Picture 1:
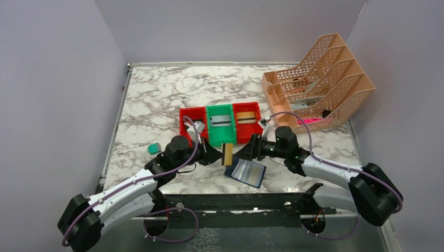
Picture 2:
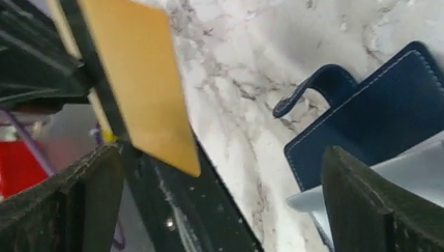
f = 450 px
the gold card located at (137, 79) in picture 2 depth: 16cm
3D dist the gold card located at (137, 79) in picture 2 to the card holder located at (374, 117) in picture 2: 11cm
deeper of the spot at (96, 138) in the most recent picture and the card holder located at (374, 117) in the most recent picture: The spot at (96, 138) in the most recent picture
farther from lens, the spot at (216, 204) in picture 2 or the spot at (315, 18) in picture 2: The spot at (216, 204) in picture 2
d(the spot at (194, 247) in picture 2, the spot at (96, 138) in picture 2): 26cm
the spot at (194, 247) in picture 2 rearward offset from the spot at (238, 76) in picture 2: 5cm
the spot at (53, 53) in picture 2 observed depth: 17cm
